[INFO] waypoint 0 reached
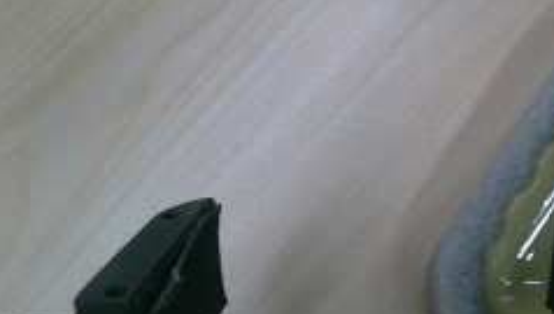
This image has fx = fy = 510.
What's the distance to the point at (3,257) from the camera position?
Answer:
163 mm
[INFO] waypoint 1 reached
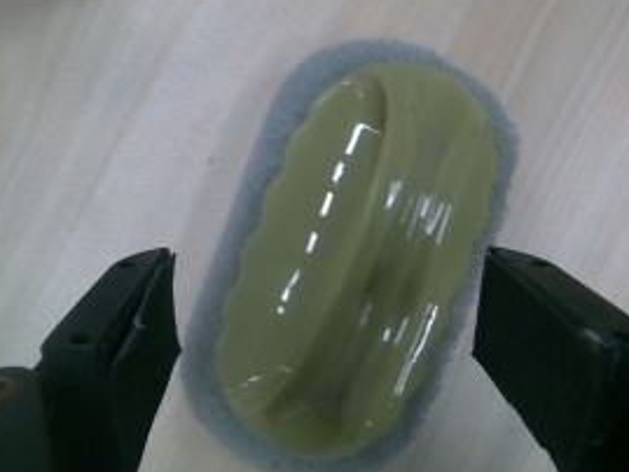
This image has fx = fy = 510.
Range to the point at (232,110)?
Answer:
170 mm
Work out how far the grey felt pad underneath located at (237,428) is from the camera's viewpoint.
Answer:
147 mm
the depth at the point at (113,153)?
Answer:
165 mm
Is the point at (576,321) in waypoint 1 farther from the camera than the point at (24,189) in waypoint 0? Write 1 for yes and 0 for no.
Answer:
0
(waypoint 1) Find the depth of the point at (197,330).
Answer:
155 mm
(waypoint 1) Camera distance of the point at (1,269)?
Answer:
160 mm
